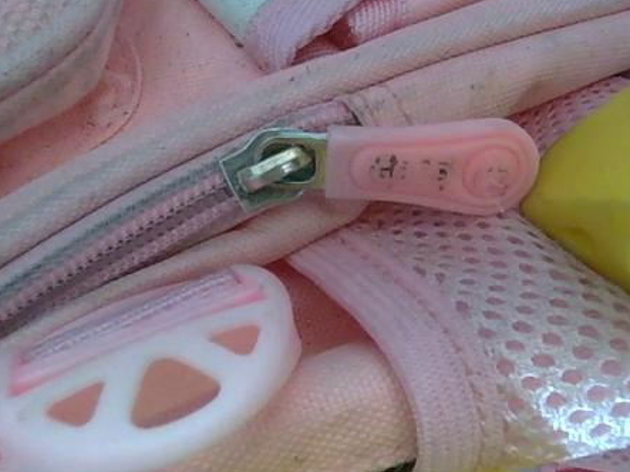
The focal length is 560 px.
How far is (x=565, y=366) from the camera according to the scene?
0.066m

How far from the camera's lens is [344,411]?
65mm

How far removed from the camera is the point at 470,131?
78mm

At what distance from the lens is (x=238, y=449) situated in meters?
0.064

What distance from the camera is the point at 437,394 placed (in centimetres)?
6.4

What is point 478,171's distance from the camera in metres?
0.080

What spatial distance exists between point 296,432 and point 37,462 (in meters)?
0.027

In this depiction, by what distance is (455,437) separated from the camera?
0.206 ft

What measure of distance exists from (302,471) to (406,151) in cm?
4.4

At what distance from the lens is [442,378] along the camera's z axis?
0.065m

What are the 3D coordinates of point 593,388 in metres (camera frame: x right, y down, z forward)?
(0.034, 0.019, 0.064)

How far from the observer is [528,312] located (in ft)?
0.235

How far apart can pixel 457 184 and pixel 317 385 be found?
3.6cm

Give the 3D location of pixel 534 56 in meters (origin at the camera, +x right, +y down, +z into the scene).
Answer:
(0.037, -0.030, 0.091)

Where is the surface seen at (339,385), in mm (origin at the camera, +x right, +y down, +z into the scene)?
(3, 18, 66)
